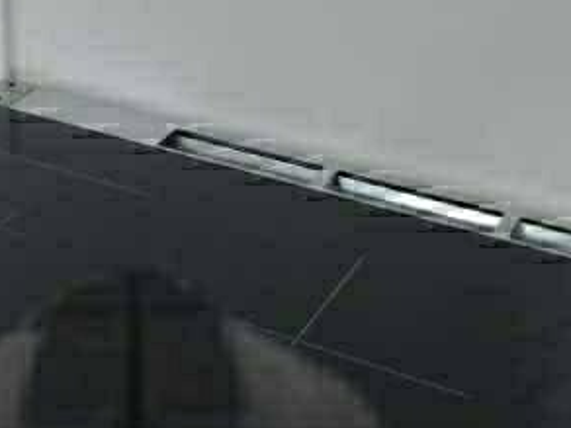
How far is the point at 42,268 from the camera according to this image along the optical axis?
2.679ft

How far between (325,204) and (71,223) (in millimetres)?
174

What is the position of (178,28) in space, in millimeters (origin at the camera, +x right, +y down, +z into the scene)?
(-76, -134, 937)

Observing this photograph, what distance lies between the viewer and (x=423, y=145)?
90.4cm

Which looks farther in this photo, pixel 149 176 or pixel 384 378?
pixel 149 176

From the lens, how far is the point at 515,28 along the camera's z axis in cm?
83.7

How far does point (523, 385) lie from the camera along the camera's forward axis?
2.430 feet

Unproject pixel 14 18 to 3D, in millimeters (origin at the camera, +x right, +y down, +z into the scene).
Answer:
(-208, -151, 993)

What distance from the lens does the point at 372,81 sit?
0.897 metres

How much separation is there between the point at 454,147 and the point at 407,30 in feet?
0.287

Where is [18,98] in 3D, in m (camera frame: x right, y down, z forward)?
(-0.208, -0.091, 1.009)

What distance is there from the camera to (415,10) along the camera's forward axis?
85.8cm

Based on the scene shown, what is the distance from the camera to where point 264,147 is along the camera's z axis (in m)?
0.952

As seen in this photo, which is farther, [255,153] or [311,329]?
[255,153]

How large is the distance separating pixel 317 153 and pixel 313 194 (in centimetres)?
4.3

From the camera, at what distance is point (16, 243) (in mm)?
839

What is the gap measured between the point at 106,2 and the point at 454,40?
260 millimetres

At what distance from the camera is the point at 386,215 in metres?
0.888

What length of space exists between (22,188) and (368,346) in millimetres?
283

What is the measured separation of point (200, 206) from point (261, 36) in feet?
0.418
